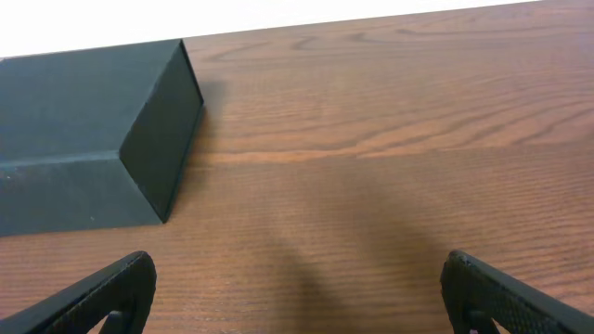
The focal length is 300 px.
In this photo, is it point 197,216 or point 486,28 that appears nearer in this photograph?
point 197,216

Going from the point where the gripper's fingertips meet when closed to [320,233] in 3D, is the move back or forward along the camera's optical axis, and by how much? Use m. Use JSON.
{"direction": "forward", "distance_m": 0.136}

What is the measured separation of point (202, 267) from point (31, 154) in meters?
0.141

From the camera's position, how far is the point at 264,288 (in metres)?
0.205

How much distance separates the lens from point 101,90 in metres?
0.259

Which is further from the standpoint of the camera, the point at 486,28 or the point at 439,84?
the point at 486,28

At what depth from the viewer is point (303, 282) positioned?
8.07 inches

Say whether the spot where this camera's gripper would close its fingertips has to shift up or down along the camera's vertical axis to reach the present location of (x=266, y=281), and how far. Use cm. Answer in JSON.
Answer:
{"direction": "down", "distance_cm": 4.5}

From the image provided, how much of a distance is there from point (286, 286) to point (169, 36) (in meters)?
0.529

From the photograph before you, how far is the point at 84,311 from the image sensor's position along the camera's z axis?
65 mm

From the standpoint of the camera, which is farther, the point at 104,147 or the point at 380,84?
the point at 380,84

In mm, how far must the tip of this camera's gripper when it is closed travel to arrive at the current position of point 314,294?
116

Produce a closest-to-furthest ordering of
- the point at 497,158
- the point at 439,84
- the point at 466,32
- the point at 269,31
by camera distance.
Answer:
the point at 497,158 < the point at 439,84 < the point at 466,32 < the point at 269,31

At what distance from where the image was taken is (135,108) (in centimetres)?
23.2

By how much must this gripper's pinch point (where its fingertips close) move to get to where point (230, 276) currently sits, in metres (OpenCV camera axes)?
(-0.045, 0.044, 0.118)

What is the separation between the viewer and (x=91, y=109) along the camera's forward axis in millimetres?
238

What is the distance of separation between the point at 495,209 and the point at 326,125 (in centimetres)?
17.0

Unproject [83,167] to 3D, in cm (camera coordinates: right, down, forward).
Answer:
(-14.3, 0.1, 20.3)

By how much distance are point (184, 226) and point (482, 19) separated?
21.10 inches

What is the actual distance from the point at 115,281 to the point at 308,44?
0.459 metres

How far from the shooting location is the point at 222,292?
205 mm

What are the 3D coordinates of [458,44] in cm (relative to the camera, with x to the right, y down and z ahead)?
(23.2, -17.3, 42.4)

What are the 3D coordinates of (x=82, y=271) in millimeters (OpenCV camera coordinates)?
(-161, 80, 226)

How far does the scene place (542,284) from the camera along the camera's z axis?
189 mm

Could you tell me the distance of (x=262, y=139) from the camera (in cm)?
31.6

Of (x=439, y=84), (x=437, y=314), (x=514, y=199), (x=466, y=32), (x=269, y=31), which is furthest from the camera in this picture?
(x=269, y=31)

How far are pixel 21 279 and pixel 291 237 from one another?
20.7cm
